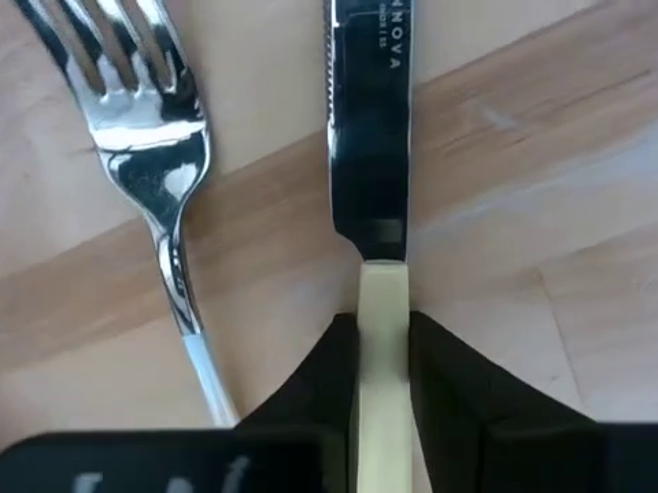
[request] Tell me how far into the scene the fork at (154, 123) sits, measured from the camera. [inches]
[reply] About 3.2 in.
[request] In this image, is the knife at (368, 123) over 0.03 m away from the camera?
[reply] yes
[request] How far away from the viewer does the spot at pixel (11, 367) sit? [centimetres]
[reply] Around 11.4 cm.
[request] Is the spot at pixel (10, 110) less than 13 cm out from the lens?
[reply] yes
